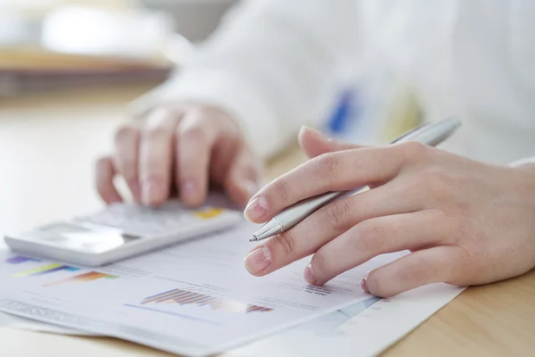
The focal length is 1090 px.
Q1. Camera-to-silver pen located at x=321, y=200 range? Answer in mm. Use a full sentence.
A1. The silver pen located at x=321, y=200 appears at a camera distance of 563 mm.

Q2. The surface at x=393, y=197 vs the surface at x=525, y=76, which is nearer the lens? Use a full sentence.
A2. Looking at the surface at x=393, y=197 and the surface at x=525, y=76, the camera sits closer to the surface at x=393, y=197.

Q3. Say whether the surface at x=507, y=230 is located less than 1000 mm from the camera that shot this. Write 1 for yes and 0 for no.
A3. 1

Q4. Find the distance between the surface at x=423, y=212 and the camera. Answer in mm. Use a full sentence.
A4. From the lens, the surface at x=423, y=212 is about 553 mm away.

